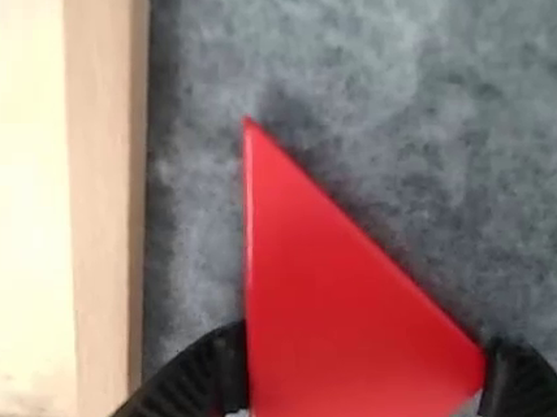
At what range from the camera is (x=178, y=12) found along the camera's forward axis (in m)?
0.099

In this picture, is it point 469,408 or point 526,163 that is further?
point 469,408

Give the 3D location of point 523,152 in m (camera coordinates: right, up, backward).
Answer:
(0.042, 0.010, -0.099)

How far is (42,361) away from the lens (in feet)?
0.415

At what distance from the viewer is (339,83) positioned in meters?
0.099

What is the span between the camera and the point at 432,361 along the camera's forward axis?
10.9 centimetres

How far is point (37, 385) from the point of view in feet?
0.423

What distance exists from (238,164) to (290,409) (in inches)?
1.90

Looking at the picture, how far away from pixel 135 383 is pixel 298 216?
51 mm

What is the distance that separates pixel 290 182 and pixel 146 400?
0.140 feet

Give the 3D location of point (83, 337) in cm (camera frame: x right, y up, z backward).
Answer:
(-3.6, -2.4, -11.3)

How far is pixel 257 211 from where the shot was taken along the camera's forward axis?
0.325 ft

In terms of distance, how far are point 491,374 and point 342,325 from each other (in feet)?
0.097

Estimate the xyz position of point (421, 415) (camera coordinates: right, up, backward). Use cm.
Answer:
(2.8, -4.1, -11.2)

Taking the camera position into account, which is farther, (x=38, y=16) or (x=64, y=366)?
(x=64, y=366)

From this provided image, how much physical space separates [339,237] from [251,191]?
17 millimetres

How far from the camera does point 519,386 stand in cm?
9.7

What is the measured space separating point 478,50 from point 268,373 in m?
0.068

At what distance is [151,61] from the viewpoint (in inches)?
4.01

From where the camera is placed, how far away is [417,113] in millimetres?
99

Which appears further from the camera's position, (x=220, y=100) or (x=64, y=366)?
(x=64, y=366)
